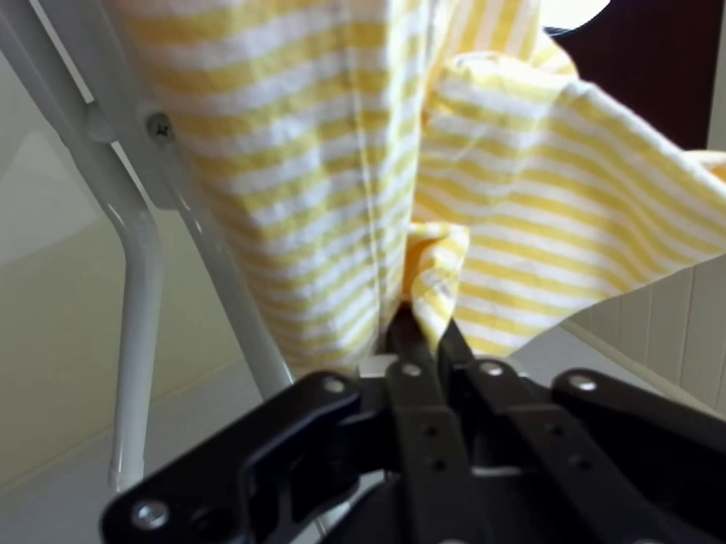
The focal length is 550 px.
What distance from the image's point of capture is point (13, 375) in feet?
4.749

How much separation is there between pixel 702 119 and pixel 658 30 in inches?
5.90

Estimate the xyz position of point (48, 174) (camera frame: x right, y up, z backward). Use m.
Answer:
(-0.765, 0.239, -1.298)

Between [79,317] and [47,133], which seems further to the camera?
[79,317]

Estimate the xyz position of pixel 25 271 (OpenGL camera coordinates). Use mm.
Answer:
(-863, 1, -1360)

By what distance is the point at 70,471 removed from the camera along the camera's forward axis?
1593mm

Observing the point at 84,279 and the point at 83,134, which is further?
the point at 84,279

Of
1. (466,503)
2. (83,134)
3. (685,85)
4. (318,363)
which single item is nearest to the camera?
(466,503)

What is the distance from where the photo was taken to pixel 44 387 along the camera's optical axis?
1.507m

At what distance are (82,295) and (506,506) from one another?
158.1cm

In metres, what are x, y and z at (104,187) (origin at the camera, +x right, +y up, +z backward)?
(-0.107, 0.035, -0.223)

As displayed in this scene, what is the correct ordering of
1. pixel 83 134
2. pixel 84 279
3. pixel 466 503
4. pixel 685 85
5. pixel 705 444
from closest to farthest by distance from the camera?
pixel 466 503, pixel 705 444, pixel 83 134, pixel 685 85, pixel 84 279

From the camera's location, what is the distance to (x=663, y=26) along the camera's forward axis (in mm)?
861

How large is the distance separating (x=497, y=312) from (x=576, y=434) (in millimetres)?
77

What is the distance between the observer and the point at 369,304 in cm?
15.1

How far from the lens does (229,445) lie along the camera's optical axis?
98mm

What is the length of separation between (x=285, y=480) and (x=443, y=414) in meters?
0.033

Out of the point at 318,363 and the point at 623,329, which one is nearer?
the point at 318,363

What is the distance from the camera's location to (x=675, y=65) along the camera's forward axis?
0.867 metres

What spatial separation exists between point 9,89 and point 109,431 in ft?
3.380

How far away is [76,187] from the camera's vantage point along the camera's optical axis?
134.3 cm

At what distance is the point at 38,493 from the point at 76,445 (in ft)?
0.520

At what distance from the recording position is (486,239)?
0.564ft
